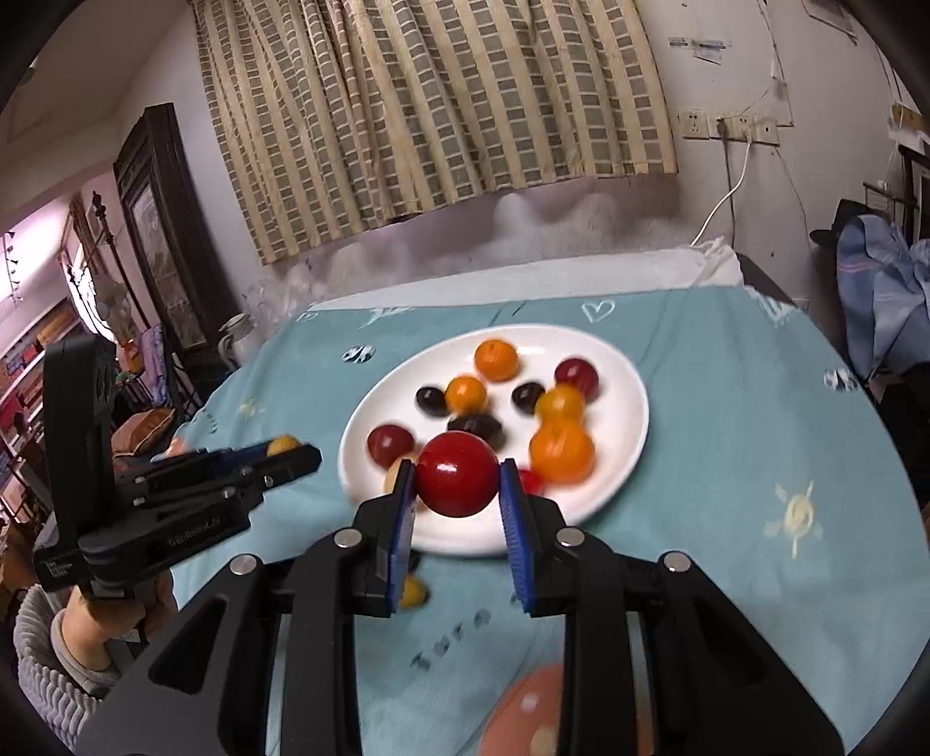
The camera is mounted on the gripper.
Input: Based on this photo, what's the distance between the white plate located at 628,407 and the red fruit located at 457,474? No need to be exact. Tell me briefly.
Output: They're about 20 cm apart.
Input: Find the distance between the small yellow fruit located at 281,445 and the camera. No need to be exact. Tell me briefly.
Output: About 19 cm.
Input: Which is nearer in depth, the white plate located at 628,407 or the teal tablecloth located at 756,442? Tell me briefly.
Output: Looks like the teal tablecloth.
Input: The red fruit located at 457,474 less wide than 5 cm? Yes or no?
Output: yes
Input: Q: distance between the small yellow fruit located at 281,445 and the teal tablecloth located at 756,442? No need to be exact. Tell me briefly.
Output: Roughly 32 cm.
